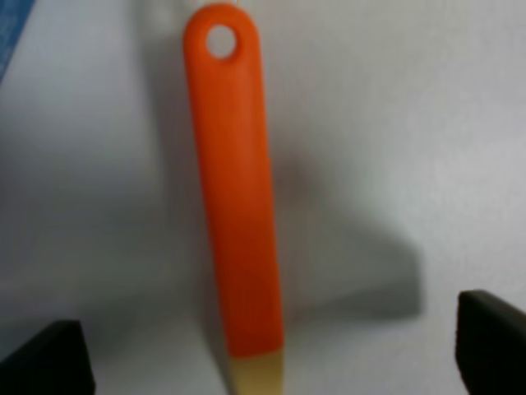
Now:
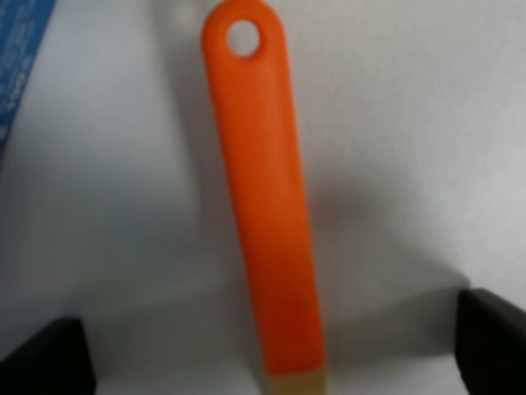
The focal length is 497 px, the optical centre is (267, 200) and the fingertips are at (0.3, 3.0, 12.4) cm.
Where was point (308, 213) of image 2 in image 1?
[275, 203]
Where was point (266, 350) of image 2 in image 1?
[232, 334]
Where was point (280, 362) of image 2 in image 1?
[245, 345]
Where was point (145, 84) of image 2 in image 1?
[121, 77]
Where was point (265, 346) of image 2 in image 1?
[230, 330]
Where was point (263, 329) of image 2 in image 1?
[229, 315]
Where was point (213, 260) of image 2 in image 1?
[180, 251]
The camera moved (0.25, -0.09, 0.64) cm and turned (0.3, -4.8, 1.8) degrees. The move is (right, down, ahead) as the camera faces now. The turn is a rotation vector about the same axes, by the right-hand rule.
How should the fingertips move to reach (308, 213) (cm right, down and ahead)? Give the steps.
In image 1: (275, 203)
Lens distortion: small
With the camera's turn undone = (275, 203) rotated by (-0.3, 4.8, -1.8) degrees = (317, 205)
Parallax in x = 317 - 308 = 9 px, too small to triangulate
Estimated depth ≈ 11.5 cm
Right of the camera = (x - centre x) × depth / focal length = (308 - 267) × 11.5 / 497 = 0.9 cm
Down from the camera = (y - centre y) × depth / focal length = (213 - 200) × 11.5 / 497 = 0.3 cm
From the fingertips = (right, down, depth) - fingertips = (0.9, 0.3, 11.5) - (0.3, 3.0, 12.4) = (0.6, -2.7, -0.9) cm
Between the fingers? no
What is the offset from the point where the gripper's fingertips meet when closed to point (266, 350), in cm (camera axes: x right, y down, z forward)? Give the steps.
In image 1: (232, 334)
Lens distortion: small
With the camera's turn undone = (232, 334) rotated by (-0.3, 4.8, -1.8) degrees = (278, 337)
Parallax in y = 337 - 350 = -13 px
Pixels from centre = 337 - 200 = 137 px
Depth = (focal length × move down - pixels from centre × move ahead) / parallax = (497 × (-0.09) - 137 × 0.64) / (-13) = (-44.73 - 87.68) / (-13) = -132.41 / (-13) = 10.2 cm
Right of the camera = (x - centre x) × depth / focal length = (266 - 267) × 10.2 / 497 = 0.0 cm
Down from the camera = (y - centre y) × depth / focal length = (350 - 200) × 10.2 / 497 = 3.1 cm
From the fingertips = (right, down, depth) - fingertips = (0.0, 3.1, 10.2) - (0.3, 3.0, 12.4) = (-0.3, 0.1, -2.2) cm
Between the fingers? yes
